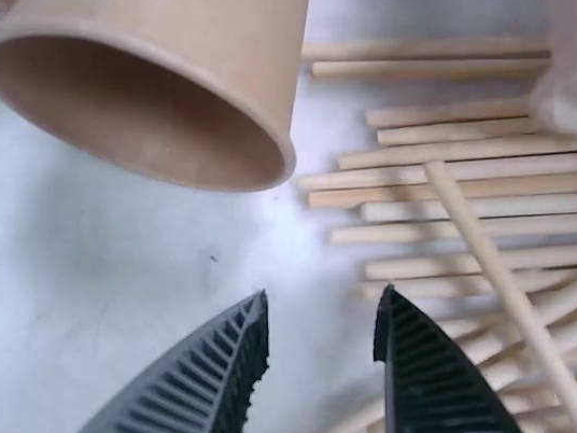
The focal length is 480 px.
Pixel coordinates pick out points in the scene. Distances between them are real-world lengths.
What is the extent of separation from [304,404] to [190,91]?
0.11m

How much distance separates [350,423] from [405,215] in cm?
6.7

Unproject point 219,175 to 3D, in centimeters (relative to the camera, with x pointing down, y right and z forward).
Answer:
(-1.4, -2.3, 16.0)

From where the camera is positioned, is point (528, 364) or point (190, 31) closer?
point (190, 31)

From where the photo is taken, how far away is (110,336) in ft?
0.55

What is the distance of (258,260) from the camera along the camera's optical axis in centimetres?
16.5

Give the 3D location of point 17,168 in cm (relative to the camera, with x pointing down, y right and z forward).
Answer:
(-1.8, -10.3, 18.7)

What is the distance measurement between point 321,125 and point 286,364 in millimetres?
83

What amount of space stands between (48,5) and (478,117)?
12.6cm

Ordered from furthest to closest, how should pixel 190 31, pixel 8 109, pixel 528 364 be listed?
pixel 8 109 → pixel 528 364 → pixel 190 31

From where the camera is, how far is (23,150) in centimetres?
18.9

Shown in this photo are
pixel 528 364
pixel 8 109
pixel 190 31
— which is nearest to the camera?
pixel 190 31

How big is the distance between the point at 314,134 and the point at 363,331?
2.74 inches

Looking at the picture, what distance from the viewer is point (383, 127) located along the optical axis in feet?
0.55

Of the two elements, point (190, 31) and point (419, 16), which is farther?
point (419, 16)

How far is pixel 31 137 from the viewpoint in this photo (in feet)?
0.62

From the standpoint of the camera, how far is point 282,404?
0.513 feet

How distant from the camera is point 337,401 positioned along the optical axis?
15.4 cm

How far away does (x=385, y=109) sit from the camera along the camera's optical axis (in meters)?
0.17

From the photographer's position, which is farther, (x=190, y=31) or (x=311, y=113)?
(x=311, y=113)

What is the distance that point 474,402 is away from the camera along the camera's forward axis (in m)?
0.09

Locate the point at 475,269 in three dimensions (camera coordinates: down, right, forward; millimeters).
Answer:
(17, 59, 153)

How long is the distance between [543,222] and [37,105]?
15.3 cm
